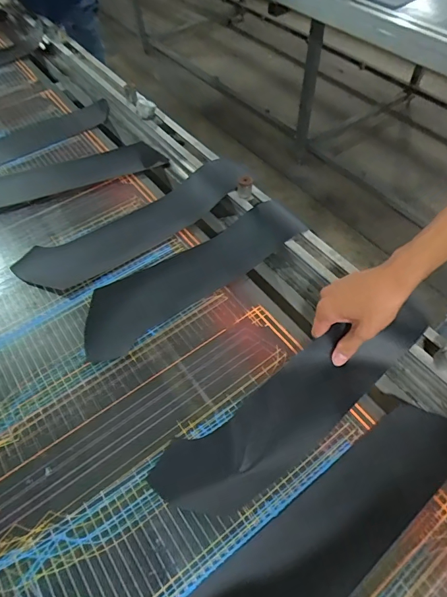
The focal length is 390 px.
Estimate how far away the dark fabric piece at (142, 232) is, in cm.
64.2
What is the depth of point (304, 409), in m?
0.441
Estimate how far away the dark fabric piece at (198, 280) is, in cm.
59.5
